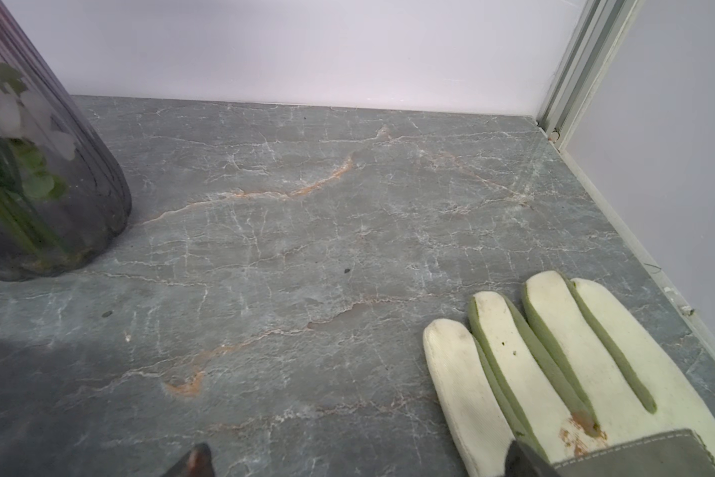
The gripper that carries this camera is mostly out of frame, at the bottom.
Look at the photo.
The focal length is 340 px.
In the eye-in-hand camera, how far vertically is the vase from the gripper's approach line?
Estimate: 53 millimeters up.
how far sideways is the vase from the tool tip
Best guess: 181 millimeters to the left.
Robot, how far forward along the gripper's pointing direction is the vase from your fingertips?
About 107 millimeters along the axis.
